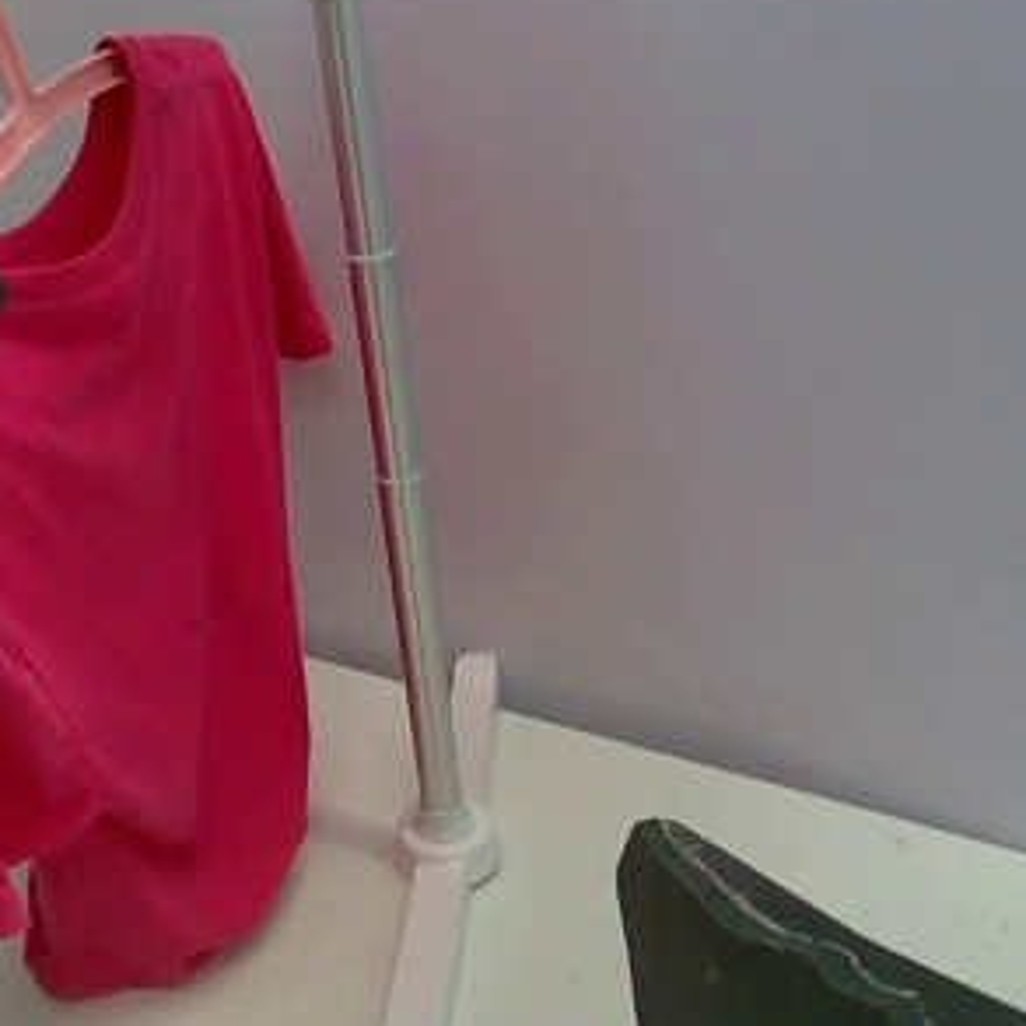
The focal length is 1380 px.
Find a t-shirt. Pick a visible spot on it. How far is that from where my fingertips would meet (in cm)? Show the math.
Where the fingertips would meet: at (250, 849), depth: about 14.9 cm
T-shirt: at (47, 491), depth: about 59.0 cm
Ahead = object depth - fingertip depth = 59.0 - 14.9 = 44.1 cm
Right of the fingertips: about -10.6 cm
Down from the fingertips: about -10.5 cm
Straight-line distance = sqrt(ahead^2 + right^2 + down^2) = sqrt(44.1^2 + (-10.6)^2 + (-10.5)^2) = 46.6 cm
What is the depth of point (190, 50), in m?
0.648
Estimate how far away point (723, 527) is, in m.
0.799
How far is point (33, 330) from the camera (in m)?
0.575
